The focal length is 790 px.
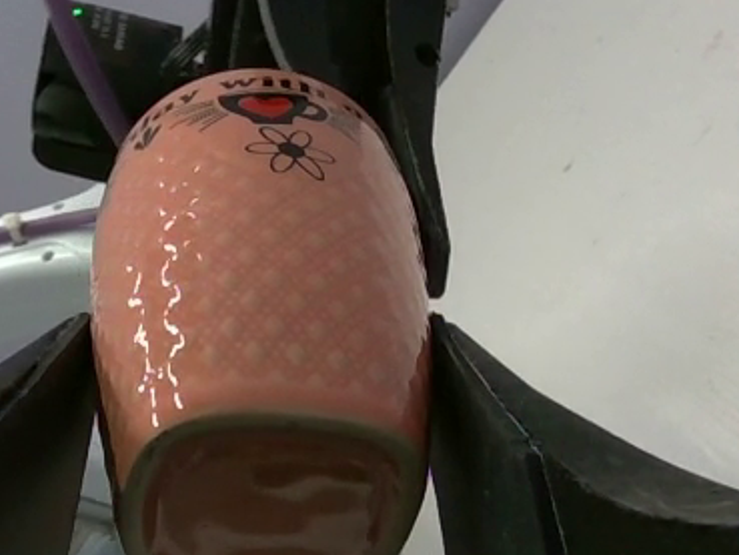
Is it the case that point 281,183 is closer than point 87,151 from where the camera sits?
Yes

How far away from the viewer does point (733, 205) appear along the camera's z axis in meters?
0.532

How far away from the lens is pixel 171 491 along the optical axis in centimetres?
11.8

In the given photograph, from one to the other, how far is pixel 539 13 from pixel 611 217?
262mm

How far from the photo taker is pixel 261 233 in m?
0.127

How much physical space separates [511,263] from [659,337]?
5.88 inches

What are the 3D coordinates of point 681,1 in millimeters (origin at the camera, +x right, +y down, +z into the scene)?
(245, -218, 634)

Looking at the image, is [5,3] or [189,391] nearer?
[189,391]

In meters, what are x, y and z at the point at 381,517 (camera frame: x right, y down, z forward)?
(0.002, 0.038, 0.128)

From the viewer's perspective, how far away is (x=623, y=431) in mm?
522

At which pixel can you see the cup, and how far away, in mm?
[263,305], 120 mm

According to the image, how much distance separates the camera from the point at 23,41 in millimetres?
669

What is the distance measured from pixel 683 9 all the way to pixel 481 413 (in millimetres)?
617

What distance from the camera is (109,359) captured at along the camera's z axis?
0.124m

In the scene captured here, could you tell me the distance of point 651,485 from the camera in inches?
3.04

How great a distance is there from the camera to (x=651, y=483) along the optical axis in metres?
0.078

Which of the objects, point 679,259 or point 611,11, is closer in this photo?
point 679,259

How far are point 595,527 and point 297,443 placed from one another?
58mm
